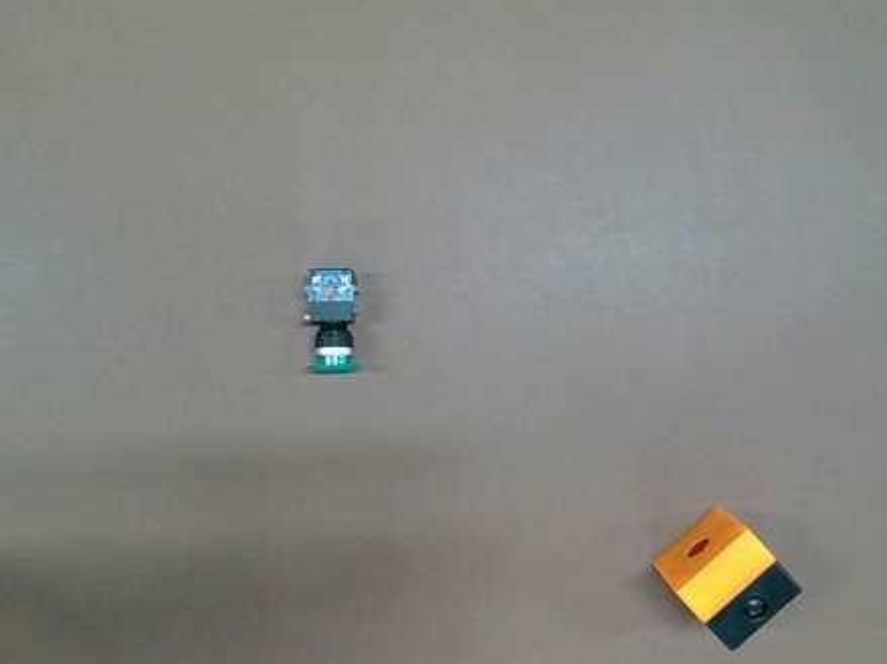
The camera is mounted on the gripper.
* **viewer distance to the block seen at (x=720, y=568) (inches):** 23
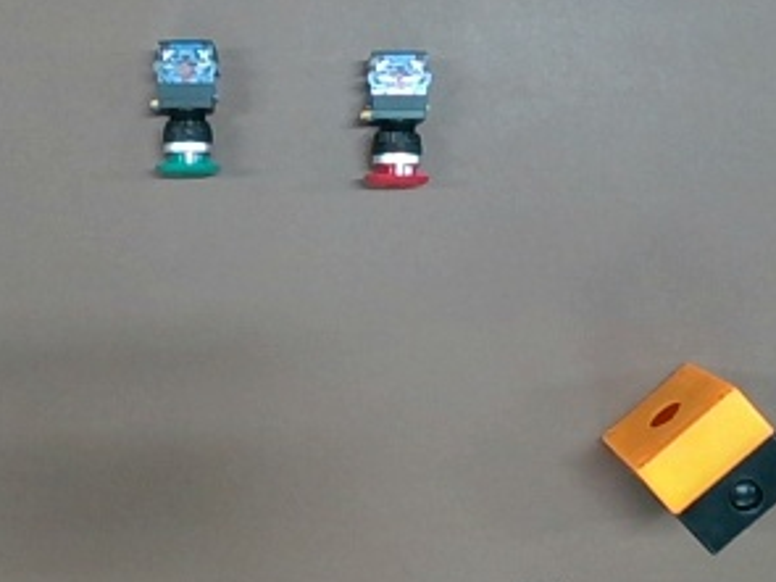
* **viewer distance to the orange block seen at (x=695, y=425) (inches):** 22
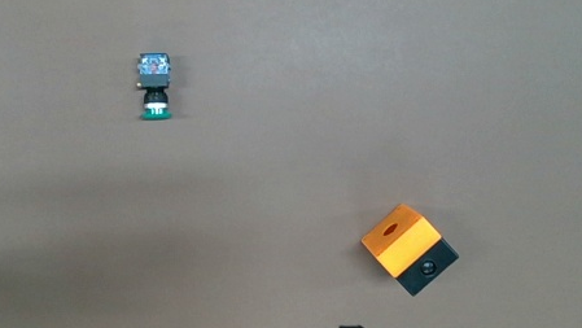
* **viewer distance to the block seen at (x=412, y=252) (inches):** 22
